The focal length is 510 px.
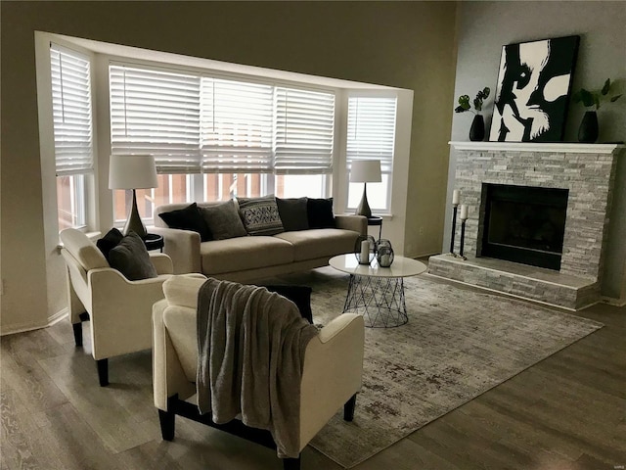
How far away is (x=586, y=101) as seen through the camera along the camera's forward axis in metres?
4.97

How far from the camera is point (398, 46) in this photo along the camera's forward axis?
620cm

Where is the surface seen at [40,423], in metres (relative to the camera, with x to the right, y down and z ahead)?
(-1.42, 0.98, 2.63)

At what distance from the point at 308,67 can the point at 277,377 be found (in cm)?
410

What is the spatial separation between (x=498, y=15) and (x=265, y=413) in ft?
18.3

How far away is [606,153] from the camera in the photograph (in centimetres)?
488

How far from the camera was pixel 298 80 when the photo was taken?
6023 mm

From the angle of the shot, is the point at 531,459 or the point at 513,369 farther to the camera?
the point at 513,369

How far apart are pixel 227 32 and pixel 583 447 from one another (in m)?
4.27

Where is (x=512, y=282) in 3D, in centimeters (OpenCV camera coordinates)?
(208, 50, 529)

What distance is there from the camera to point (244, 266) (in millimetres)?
4820

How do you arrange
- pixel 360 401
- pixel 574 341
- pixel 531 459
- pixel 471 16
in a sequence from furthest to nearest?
pixel 471 16 > pixel 574 341 > pixel 360 401 > pixel 531 459

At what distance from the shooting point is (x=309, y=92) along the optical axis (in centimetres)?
638

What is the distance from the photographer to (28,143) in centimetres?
369

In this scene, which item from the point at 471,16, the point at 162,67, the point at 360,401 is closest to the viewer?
the point at 360,401

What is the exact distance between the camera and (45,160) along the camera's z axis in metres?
3.85

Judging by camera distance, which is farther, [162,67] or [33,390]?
[162,67]

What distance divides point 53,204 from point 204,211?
147 cm

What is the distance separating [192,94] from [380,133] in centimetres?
263

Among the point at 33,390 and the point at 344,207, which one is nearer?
the point at 33,390

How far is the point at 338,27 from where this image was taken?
219 inches

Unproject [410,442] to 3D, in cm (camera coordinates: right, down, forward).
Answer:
(50, 106, 258)

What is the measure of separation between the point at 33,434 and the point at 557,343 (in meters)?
3.64
